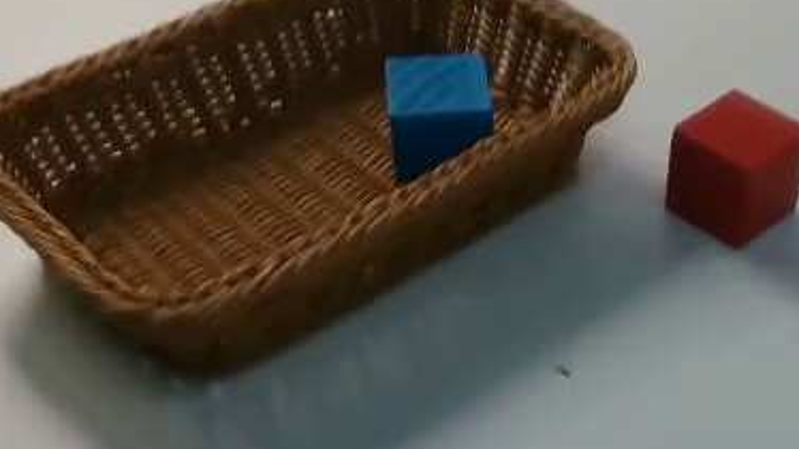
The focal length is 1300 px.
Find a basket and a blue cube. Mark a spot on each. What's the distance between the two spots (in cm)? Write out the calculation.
Basket: at (195, 174), depth ~ 67.1 cm
Blue cube: at (439, 93), depth ~ 62.7 cm
Offset across the image ~ 13.2 cm
Depth offset = 67.1 - 62.7 = 4.4 cm
Total distance = sqrt(offset across the image**2 + depth offset**2) = sqrt(13.2**2 + 4.4**2) = 13.9 cm
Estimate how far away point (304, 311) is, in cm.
58.7
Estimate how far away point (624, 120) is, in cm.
72.7
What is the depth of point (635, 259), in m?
0.643
